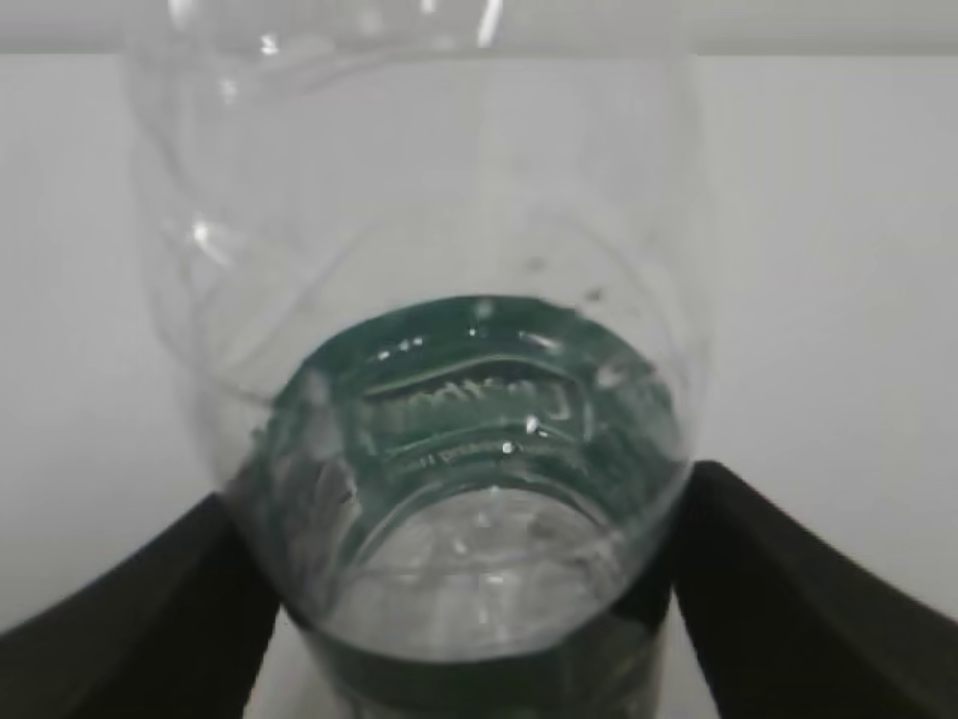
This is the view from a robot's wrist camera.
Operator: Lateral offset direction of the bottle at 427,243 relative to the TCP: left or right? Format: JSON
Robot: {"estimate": "left"}
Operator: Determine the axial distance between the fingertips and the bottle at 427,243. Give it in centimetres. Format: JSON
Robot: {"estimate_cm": 17.7}
